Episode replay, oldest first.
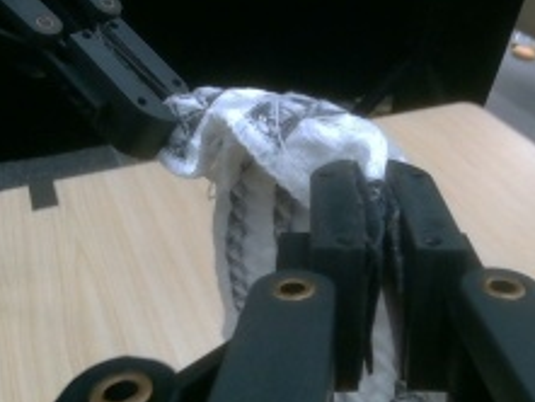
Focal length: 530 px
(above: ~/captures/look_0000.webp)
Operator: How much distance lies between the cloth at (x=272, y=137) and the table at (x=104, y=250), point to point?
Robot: Looks like 35.7 cm.
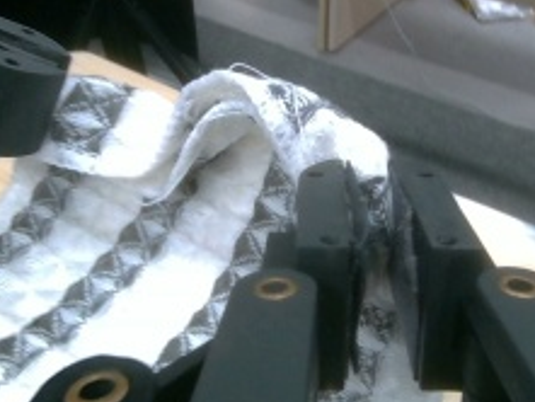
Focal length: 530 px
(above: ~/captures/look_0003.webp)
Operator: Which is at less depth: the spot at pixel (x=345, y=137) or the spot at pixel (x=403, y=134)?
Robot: The spot at pixel (x=345, y=137) is closer to the camera.
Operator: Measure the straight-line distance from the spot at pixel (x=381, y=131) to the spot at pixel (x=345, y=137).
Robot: Somewhere around 141.4 cm.
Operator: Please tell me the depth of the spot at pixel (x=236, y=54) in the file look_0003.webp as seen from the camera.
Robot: Its depth is about 177.5 cm.
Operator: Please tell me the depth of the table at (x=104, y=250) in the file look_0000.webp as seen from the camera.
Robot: Close to 44.2 cm.
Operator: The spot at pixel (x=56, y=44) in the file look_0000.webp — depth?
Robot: I'd say 16.7 cm.
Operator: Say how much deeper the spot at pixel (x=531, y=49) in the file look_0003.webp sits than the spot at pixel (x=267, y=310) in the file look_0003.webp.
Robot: 168.1 cm farther.
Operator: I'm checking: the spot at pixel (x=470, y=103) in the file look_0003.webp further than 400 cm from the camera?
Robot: No.
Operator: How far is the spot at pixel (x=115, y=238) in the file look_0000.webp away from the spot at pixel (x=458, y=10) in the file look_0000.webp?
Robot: Just about 129.1 cm.
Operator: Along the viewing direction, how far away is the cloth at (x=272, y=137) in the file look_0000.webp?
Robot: The depth is 11.4 cm.
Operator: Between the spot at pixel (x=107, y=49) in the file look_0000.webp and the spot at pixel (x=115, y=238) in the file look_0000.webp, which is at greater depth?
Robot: The spot at pixel (x=115, y=238) in the file look_0000.webp is further away.
